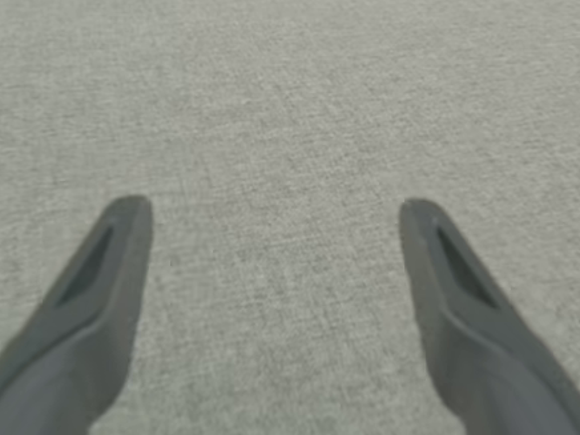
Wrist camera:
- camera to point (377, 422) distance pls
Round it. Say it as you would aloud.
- fourteen centimetres
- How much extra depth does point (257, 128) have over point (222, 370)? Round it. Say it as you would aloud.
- six centimetres
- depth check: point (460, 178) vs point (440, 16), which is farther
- point (440, 16)
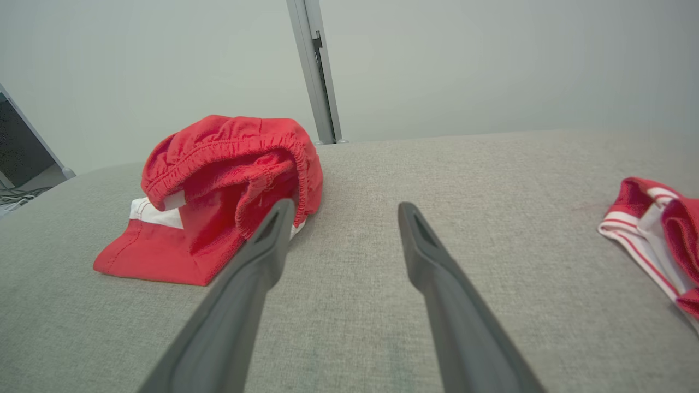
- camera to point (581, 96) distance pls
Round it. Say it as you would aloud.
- fifty-five centimetres
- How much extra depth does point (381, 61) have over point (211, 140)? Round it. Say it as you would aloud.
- thirty-nine centimetres
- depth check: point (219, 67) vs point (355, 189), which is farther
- point (219, 67)
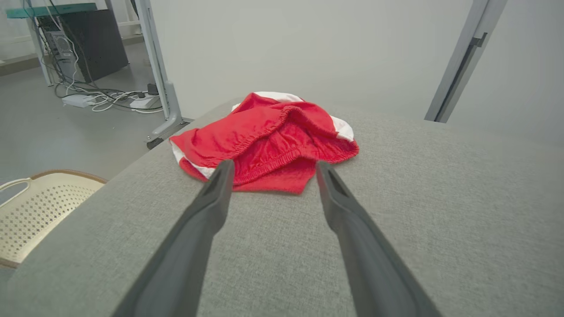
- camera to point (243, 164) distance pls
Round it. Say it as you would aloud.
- twenty-five centimetres
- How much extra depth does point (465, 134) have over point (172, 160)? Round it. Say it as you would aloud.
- six centimetres
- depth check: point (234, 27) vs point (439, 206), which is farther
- point (234, 27)
